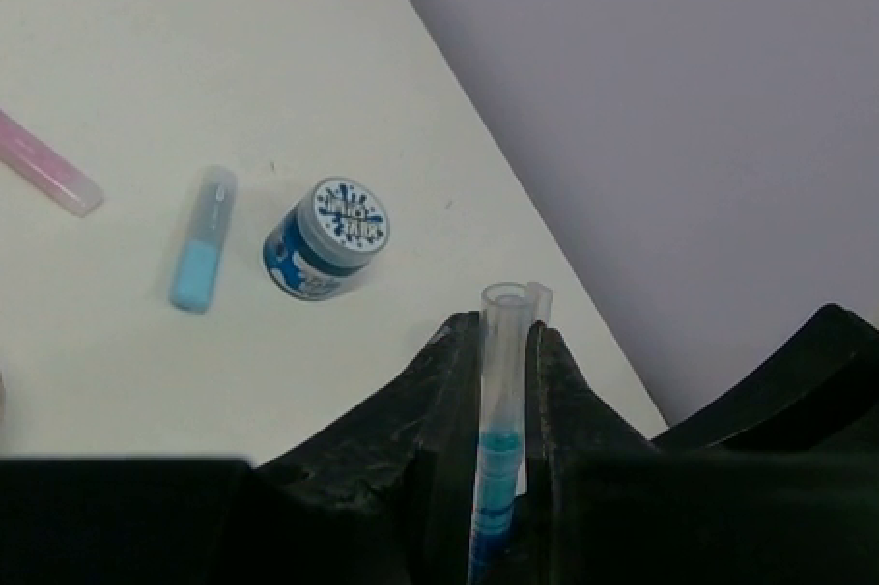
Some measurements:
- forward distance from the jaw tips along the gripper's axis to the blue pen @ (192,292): 200 millimeters
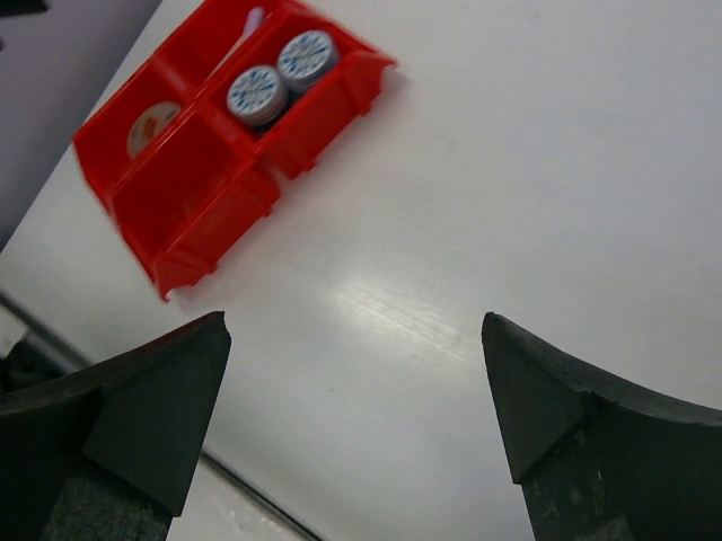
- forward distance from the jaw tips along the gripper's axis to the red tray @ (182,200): 318 millimeters
